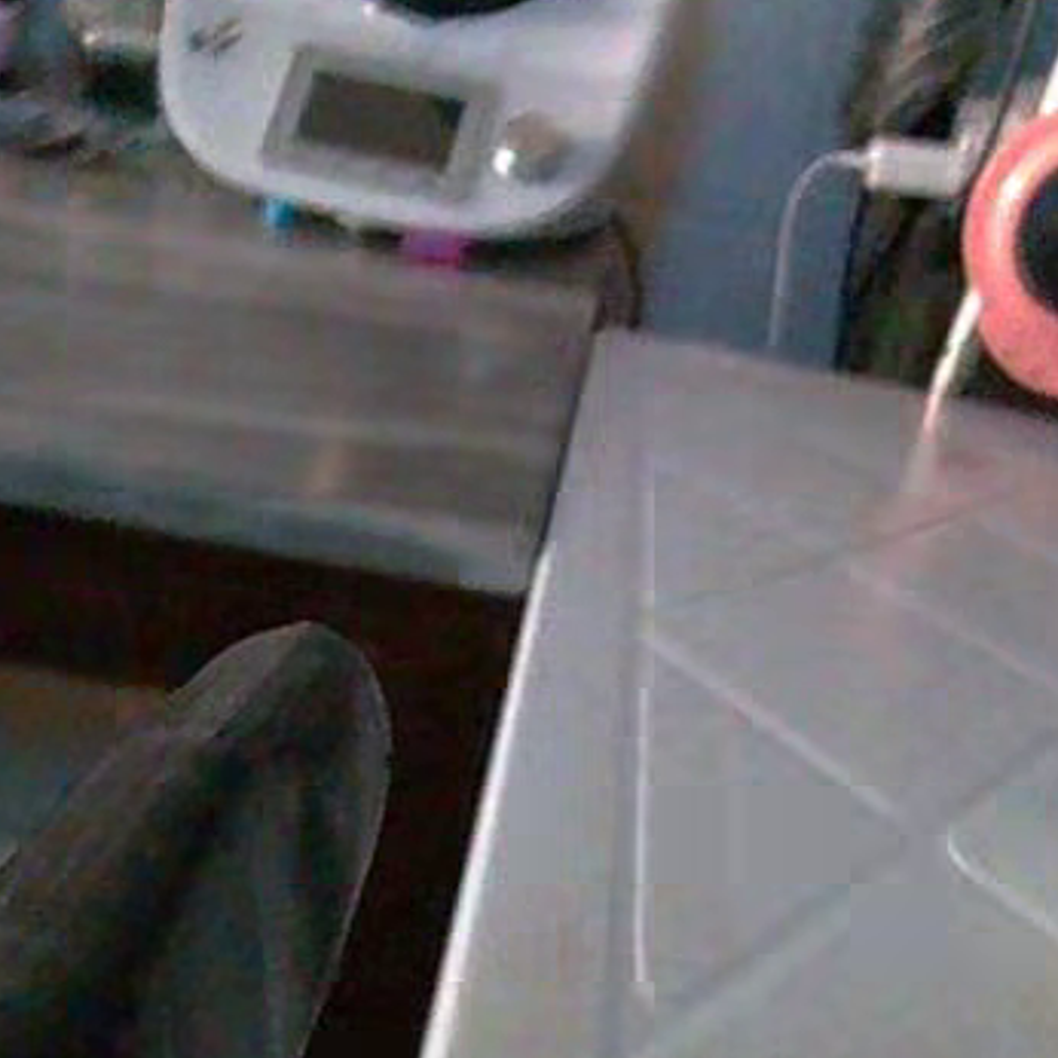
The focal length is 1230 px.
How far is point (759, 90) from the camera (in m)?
0.83
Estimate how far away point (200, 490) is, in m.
0.38
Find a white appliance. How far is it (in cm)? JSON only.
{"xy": [344, 105], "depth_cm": 72.9}
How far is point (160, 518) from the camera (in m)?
0.38
